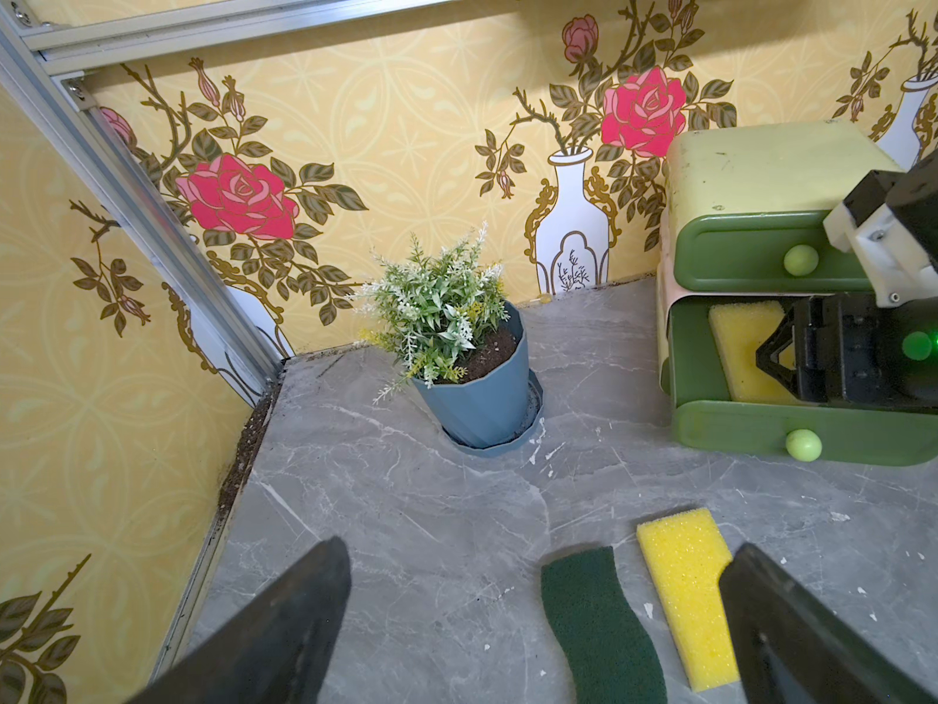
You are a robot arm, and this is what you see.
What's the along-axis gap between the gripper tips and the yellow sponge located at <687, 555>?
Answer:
Close to 0.164m.
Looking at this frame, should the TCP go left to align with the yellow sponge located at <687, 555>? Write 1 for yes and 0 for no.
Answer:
0
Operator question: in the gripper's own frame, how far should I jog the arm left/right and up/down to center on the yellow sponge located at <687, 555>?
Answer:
Go 0.138m to the right and 0.222m down.
